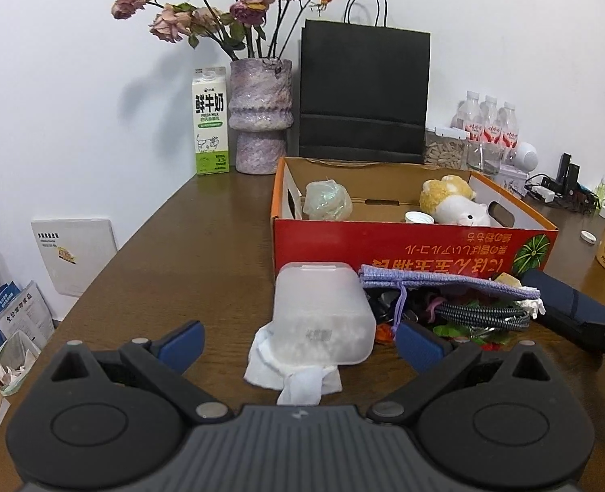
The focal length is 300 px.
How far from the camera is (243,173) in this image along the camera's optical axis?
2.029ft

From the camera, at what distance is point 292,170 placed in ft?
1.486

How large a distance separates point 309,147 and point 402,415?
57.1 centimetres

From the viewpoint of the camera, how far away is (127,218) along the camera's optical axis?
2.591ft

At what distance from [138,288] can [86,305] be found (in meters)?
0.061

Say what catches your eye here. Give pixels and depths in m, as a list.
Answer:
- white tissue (293, 371): 0.176 m
- plush toy (453, 202): 0.382 m
- purple pouch (445, 280): 0.188 m
- black paper bag (364, 95): 0.529 m
- red cardboard box (408, 246): 0.260 m
- vase (259, 115): 0.538 m

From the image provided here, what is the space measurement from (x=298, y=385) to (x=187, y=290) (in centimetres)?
16.4

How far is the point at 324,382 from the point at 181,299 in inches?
6.21

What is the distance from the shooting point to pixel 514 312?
18.4cm

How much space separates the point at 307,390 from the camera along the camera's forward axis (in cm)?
15.8

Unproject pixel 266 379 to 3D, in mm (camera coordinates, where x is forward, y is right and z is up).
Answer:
(176, -22, -84)

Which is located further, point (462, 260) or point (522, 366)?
point (462, 260)

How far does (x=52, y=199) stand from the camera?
2.475ft

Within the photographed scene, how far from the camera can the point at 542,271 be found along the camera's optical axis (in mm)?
290

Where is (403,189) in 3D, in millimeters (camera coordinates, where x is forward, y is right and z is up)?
(471, 167, 93)

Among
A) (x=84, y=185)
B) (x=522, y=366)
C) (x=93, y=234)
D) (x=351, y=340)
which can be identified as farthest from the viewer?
(x=93, y=234)

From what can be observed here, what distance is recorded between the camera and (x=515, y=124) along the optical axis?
592 mm

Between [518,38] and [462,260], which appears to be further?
[518,38]
